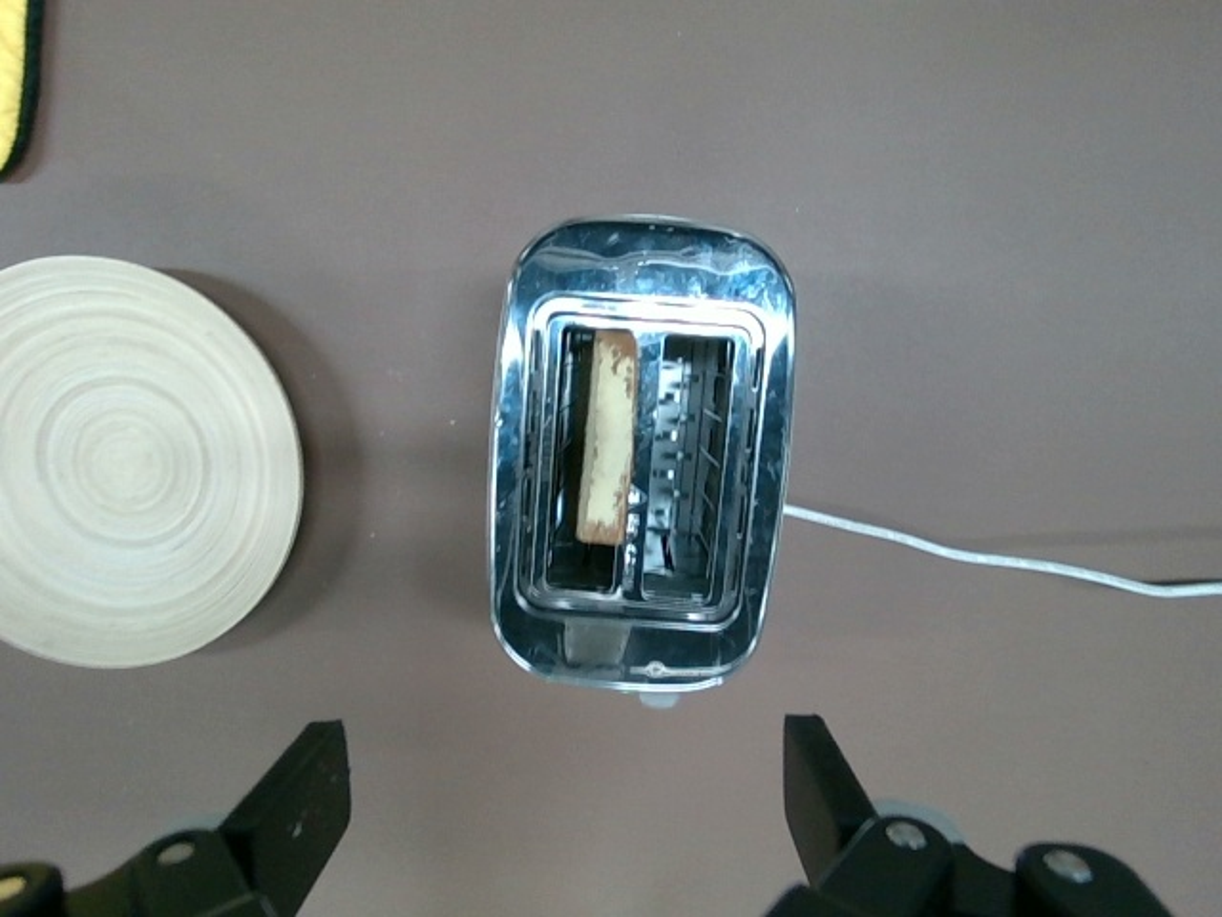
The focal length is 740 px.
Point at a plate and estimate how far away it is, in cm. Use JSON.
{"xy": [149, 447], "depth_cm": 55.7}
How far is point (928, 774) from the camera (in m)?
0.591
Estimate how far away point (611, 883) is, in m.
0.611
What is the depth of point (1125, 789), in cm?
58.9
